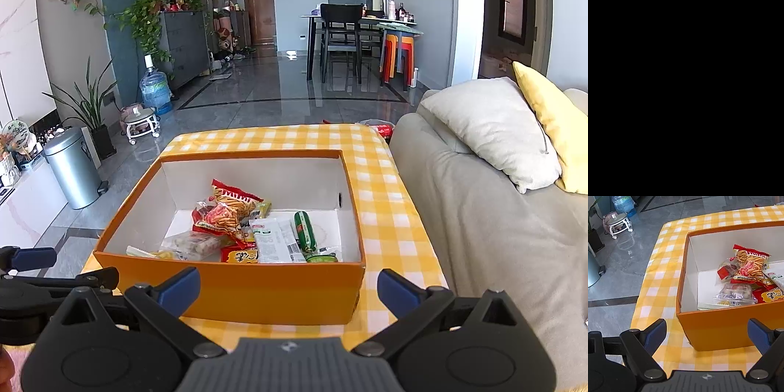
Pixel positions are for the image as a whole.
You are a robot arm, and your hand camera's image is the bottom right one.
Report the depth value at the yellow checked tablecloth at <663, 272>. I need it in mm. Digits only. 488
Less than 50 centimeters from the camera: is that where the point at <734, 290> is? yes
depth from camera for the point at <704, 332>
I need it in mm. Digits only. 256
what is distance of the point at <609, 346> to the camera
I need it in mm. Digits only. 92
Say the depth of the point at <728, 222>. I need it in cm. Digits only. 59.9
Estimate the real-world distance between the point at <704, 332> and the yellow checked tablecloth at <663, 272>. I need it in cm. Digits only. 27.4
